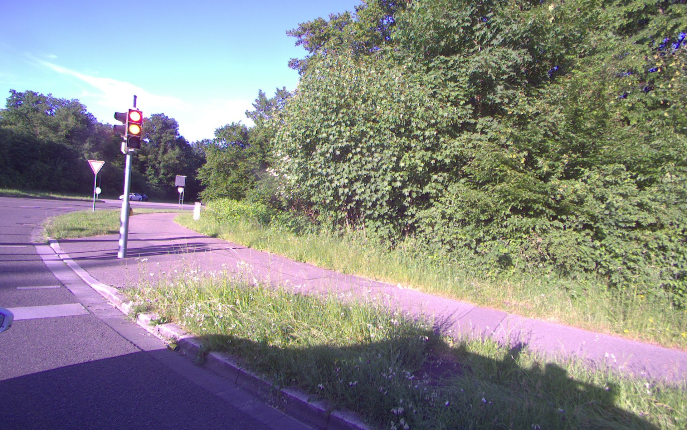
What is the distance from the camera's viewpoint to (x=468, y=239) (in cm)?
844

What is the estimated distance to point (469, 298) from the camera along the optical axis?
6.79 m

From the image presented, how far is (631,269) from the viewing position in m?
6.82

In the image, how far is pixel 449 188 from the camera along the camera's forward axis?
9.56 meters

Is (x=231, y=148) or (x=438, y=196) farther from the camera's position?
(x=231, y=148)

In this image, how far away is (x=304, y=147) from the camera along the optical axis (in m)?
10.9

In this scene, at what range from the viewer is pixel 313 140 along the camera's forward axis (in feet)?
35.1

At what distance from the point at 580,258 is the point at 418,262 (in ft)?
11.2

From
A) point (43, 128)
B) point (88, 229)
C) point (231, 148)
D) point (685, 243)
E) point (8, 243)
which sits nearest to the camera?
point (685, 243)

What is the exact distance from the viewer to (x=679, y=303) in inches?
240

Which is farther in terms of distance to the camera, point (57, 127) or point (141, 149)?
point (57, 127)

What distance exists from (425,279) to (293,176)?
22.7 feet

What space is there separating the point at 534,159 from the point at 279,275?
6402mm

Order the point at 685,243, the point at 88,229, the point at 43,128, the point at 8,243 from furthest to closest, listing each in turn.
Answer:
the point at 43,128, the point at 88,229, the point at 8,243, the point at 685,243

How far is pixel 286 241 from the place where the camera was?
1147cm

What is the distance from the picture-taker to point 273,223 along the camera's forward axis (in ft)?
48.0

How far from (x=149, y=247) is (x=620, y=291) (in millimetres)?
11010

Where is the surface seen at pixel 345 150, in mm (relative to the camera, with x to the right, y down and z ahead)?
(16, -2190, 10886)

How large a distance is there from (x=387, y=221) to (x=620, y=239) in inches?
230

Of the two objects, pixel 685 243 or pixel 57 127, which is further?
pixel 57 127

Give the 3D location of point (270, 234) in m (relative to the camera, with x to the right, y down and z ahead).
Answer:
(-2.61, 0.35, 12.36)

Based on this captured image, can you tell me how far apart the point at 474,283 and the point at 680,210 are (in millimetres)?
3945

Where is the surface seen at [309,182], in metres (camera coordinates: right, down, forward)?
(-1.18, -1.36, 11.82)
